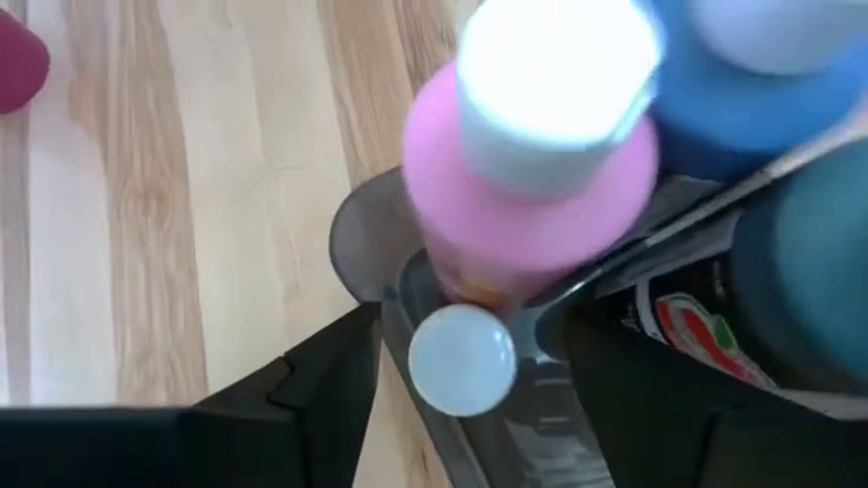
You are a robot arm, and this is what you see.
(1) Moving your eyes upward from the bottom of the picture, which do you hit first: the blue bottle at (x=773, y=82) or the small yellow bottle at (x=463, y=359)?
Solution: The small yellow bottle
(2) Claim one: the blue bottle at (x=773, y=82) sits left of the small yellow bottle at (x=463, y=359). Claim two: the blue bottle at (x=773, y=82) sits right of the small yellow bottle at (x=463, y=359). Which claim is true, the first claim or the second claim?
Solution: The second claim
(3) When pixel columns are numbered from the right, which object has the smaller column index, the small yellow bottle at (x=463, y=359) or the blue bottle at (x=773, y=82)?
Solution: The blue bottle
